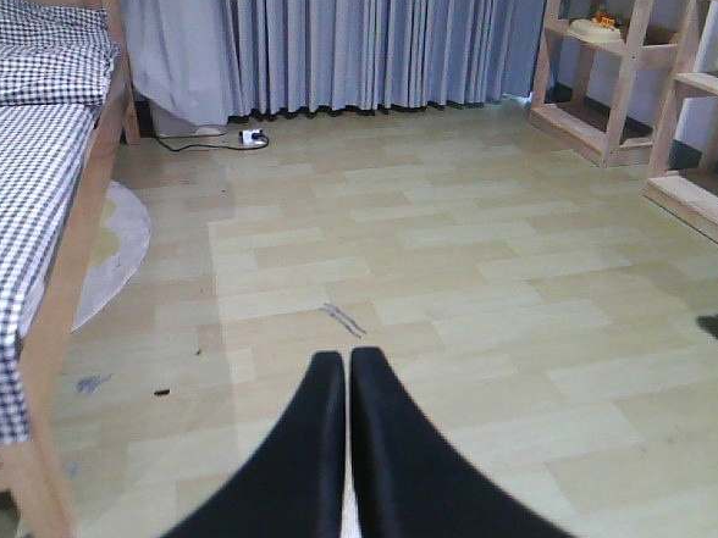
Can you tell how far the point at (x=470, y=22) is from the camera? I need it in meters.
3.079 meters or so.
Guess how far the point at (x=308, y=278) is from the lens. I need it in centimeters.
Somewhere near 184.0 centimeters.
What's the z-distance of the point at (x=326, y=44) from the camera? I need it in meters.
Maybe 2.998 meters.
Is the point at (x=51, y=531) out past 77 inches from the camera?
No.
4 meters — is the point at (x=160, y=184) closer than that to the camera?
Yes.
